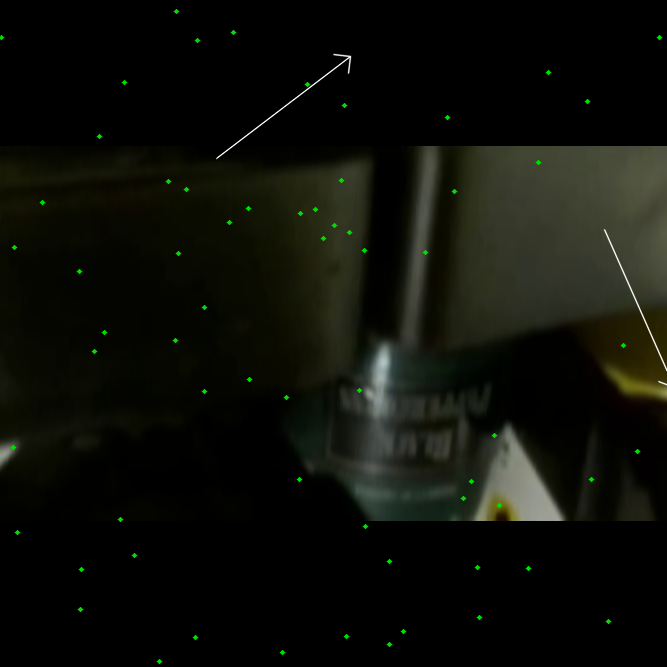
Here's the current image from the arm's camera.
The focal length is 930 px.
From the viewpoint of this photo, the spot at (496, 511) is 20 centimetres away.
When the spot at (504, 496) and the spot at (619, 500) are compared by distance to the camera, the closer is the spot at (619, 500).
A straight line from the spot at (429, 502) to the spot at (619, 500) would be 4 centimetres long.
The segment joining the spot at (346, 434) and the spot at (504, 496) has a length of 6 centimetres.
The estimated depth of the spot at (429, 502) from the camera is 16 centimetres.
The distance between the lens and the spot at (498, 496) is 20 centimetres.
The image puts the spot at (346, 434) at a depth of 15 centimetres.
